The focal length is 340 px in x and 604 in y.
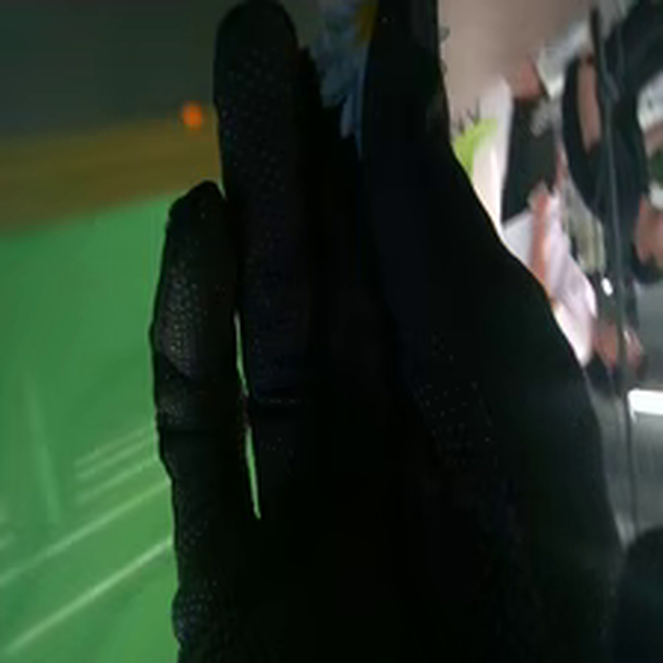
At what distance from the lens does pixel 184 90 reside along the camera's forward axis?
220 millimetres

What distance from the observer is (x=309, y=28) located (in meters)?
0.216

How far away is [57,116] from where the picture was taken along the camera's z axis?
19.7cm

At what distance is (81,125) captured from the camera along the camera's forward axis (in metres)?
0.210

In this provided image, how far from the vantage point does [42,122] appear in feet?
0.647

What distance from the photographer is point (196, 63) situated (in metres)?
0.204

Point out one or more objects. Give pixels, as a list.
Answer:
- pale flower (344,66)

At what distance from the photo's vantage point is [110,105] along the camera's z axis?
20.5cm

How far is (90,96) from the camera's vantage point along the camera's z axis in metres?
0.194
